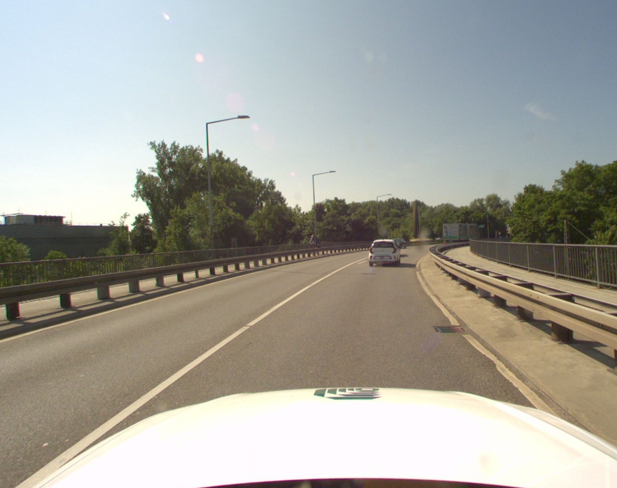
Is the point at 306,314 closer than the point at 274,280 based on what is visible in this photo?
Yes

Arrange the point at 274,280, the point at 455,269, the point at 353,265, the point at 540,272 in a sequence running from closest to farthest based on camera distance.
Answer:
the point at 455,269, the point at 540,272, the point at 274,280, the point at 353,265

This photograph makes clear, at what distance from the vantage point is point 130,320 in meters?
8.07

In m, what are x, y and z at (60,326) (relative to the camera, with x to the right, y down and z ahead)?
(-4.42, 1.45, 7.59)

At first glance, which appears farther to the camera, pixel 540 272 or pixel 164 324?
pixel 540 272

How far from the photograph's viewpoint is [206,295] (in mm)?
11291

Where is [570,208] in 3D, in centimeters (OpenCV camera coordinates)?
(4807, -641, 6896)

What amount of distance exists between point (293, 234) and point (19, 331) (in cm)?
6778

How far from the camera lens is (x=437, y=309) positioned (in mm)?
8059

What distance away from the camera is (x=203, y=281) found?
14772 mm

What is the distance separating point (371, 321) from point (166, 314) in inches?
168

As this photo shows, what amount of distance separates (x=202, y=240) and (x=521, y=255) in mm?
63209

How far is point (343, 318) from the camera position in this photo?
7547 mm

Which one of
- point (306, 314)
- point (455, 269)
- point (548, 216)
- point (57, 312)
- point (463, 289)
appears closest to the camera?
point (306, 314)

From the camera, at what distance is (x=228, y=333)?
6515mm

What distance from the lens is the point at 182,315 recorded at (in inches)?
330

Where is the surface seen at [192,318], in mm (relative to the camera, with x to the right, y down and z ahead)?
(-2239, 1429, 8085)

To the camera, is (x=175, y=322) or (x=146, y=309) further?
(x=146, y=309)

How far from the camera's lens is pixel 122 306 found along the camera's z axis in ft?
32.1

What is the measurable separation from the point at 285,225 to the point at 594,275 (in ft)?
238

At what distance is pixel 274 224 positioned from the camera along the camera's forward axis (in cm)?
7693

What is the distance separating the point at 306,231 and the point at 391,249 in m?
48.8

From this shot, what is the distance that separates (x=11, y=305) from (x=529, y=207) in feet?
270
